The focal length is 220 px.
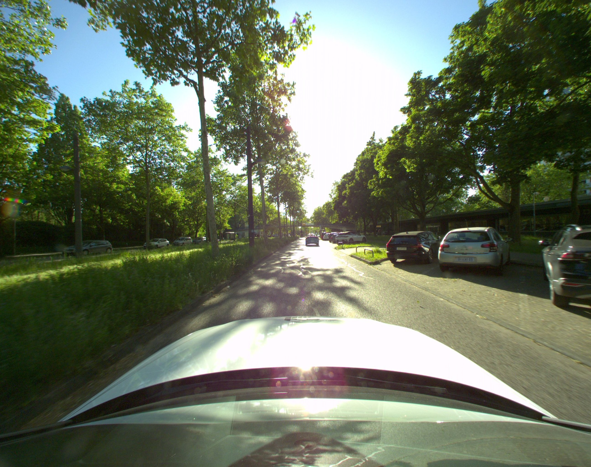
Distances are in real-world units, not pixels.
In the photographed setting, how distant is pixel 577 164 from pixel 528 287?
15.2m

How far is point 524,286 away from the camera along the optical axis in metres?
5.50

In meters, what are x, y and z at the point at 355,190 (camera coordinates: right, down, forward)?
(8.47, -6.21, 33.54)

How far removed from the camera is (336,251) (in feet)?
62.2

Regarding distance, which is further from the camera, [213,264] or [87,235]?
[87,235]

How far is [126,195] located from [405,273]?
33913mm

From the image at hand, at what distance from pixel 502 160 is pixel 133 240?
5607 centimetres

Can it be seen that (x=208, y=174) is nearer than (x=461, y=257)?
No

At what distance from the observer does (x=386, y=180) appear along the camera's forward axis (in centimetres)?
2253

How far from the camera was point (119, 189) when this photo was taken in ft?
107

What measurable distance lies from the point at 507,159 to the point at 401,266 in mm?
5369

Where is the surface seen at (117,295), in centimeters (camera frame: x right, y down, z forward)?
(-307, 106, 373)

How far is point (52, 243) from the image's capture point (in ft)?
93.7

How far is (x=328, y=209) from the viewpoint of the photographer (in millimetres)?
63512

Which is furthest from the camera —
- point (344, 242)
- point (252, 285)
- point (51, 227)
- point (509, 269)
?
point (51, 227)

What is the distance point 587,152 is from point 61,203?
171 ft

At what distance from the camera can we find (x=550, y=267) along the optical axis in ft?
13.5

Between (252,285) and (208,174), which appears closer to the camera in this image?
(252,285)

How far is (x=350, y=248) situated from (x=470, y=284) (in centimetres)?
1370

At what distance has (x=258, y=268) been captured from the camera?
9717 mm

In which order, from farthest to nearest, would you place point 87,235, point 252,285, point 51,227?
point 87,235, point 51,227, point 252,285

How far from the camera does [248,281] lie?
23.6ft

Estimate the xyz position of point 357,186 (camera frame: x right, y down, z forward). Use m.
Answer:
(9.02, -7.12, 34.61)
